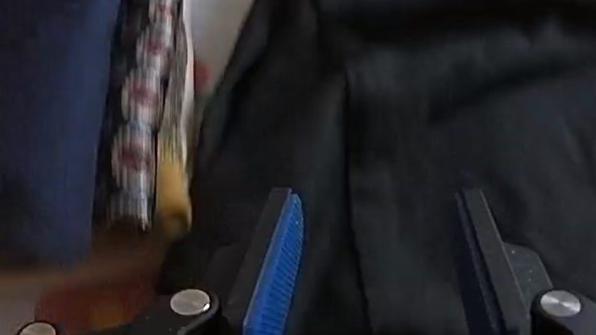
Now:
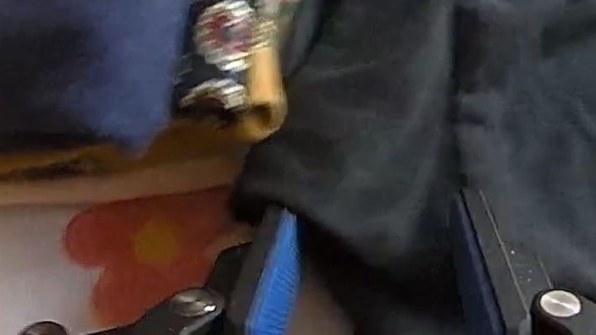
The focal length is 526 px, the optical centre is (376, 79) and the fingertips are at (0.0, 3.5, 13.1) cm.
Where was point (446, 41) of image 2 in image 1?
[337, 126]
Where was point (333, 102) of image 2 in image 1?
[236, 198]
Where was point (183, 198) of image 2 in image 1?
[122, 281]
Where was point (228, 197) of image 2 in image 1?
[155, 281]
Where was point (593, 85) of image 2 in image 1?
[480, 150]
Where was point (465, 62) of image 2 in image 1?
[355, 144]
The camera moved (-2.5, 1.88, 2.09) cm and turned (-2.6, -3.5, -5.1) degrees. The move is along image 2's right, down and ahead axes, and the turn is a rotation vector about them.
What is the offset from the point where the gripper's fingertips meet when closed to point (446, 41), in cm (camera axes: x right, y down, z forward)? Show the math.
In image 1: (337, 126)
Lens distortion: small
With the camera's turn undone = (337, 126) rotated by (2.6, 3.5, 5.1) degrees = (366, 100)
Parallax in x = 366 - 446 = -80 px
Pixels from centre = 366 - 376 = -10 px
Depth = (focal length · move right - pixels from centre · move ahead) / parallax = (526 · (-2.5) - (-10) · 2.09) / (-80) = (-1315 - (-20.9)) / (-80) = -1294.1 / (-80) = 16.2 cm
Right of the camera = (x - centre x) · depth / focal length = (446 - 376) · 16.2 / 526 = 2.2 cm
Down from the camera = (y - centre y) · depth / focal length = (41 - 79) · 16.2 / 526 = -1.2 cm
From the fingertips = (right, down, depth) - fingertips = (2.2, -1.2, 16.2) - (0.0, 3.5, 13.1) = (2.2, -4.7, 3.1) cm
Is that point where the fingertips would close? no
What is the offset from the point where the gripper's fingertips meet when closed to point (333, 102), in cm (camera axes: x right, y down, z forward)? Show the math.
In image 1: (236, 198)
Lens distortion: too large to triangulate
Estimated depth ≈ 14.7 cm
Right of the camera = (x - centre x) · depth / focal length = (333 - 376) · 14.7 / 526 = -1.2 cm
Down from the camera = (y - centre y) · depth / focal length = (102 - 79) · 14.7 / 526 = 0.6 cm
From the fingertips = (right, down, depth) - fingertips = (-1.2, 0.6, 14.7) - (0.0, 3.5, 13.1) = (-1.2, -2.9, 1.6) cm
Is that point where the fingertips would close? no
